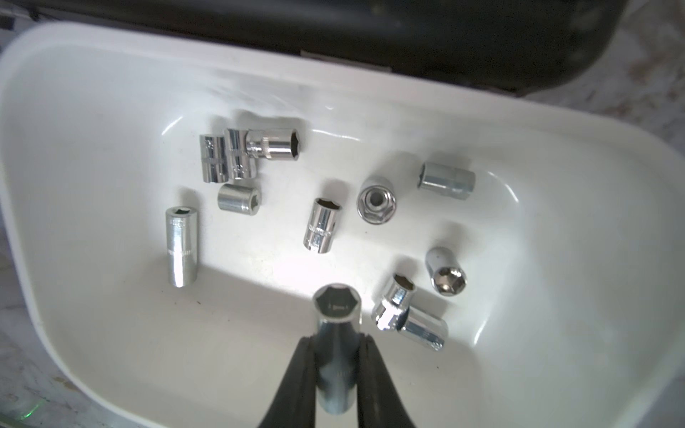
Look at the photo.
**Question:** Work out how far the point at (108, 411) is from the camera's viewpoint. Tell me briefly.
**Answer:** Close to 24.9 cm.

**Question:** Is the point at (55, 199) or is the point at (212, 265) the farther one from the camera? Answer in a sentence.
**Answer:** The point at (212, 265), it's more distant.

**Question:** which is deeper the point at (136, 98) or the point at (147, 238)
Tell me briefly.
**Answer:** The point at (147, 238), I'd say.

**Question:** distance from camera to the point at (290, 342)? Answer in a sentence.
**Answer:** That's 16.8 cm.

